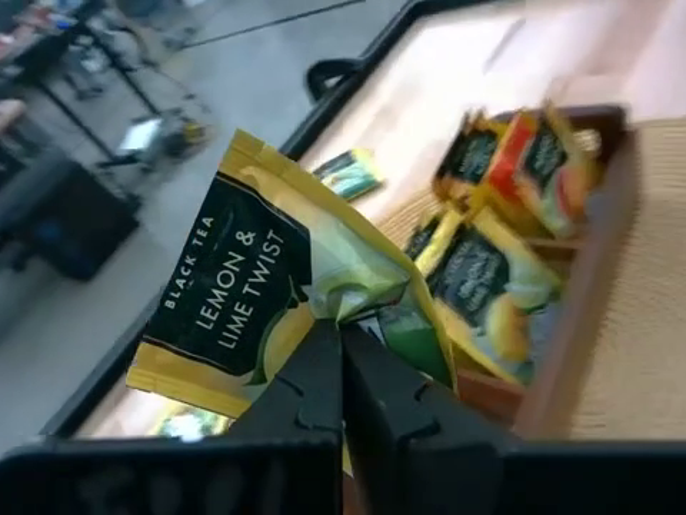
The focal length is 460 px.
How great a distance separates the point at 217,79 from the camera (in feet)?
11.70

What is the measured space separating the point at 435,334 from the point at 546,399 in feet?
0.34

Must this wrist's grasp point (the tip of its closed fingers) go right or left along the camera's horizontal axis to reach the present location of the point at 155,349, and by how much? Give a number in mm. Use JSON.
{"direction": "left", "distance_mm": 42}

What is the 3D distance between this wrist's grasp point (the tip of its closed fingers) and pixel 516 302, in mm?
134

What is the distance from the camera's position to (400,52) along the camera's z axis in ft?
1.79

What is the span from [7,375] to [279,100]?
2.12m

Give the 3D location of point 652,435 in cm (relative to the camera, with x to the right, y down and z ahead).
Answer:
(13.0, 7.5, 20.6)

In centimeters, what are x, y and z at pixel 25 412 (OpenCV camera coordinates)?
(-140.2, 68.4, 190.0)

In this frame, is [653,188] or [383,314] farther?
[653,188]

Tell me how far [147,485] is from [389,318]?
7.8 centimetres

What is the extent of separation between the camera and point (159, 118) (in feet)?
10.19

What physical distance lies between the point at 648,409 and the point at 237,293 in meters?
0.20

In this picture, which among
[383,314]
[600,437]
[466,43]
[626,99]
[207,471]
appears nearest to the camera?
[207,471]

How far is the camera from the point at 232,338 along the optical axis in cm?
10.4

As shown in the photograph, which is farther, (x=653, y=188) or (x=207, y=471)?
(x=653, y=188)

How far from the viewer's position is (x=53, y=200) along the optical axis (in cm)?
221.0

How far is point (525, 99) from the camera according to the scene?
1.285 ft

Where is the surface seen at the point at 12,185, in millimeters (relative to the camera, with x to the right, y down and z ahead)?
(-1748, -383, 2282)

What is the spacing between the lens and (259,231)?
0.10 metres

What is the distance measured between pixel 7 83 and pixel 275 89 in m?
1.56

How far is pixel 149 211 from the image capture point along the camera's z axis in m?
2.65

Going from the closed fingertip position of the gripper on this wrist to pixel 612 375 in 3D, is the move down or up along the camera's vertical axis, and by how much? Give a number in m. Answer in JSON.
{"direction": "down", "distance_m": 0.035}

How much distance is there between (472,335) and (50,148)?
2801mm

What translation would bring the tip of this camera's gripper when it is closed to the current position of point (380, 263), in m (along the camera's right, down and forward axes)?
(0.009, -0.019, 0.000)

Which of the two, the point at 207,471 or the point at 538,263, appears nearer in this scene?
the point at 207,471

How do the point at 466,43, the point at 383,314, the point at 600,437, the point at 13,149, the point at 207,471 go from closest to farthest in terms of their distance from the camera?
the point at 207,471 → the point at 383,314 → the point at 600,437 → the point at 466,43 → the point at 13,149

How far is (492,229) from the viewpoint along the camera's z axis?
227mm
